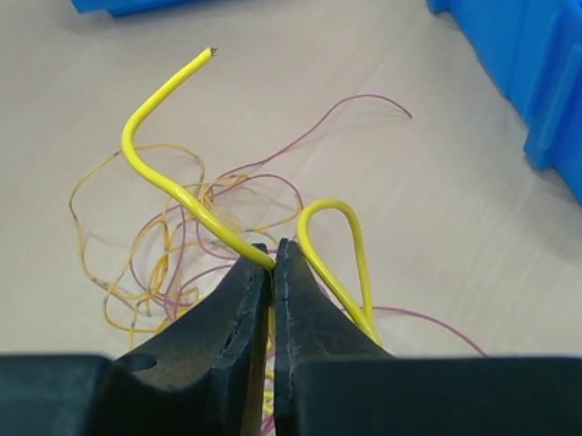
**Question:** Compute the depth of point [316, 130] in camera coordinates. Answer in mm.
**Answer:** 347 mm

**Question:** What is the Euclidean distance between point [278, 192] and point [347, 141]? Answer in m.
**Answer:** 0.052 m

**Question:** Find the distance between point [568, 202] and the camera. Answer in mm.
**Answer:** 299 mm

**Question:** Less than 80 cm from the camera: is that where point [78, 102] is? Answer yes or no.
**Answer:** Yes

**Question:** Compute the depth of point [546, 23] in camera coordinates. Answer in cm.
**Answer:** 24.9 cm

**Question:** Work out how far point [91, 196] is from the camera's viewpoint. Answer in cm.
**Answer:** 35.0 cm

